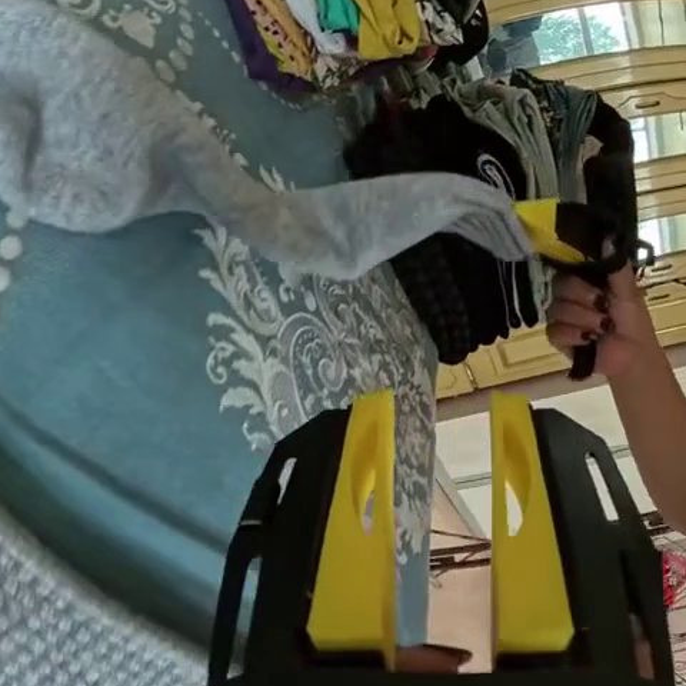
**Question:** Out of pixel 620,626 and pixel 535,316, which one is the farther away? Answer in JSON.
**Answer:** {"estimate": "pixel 535,316"}

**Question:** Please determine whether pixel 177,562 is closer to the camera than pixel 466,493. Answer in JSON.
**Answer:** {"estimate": true}

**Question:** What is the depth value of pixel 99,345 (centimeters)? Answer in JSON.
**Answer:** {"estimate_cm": 15}

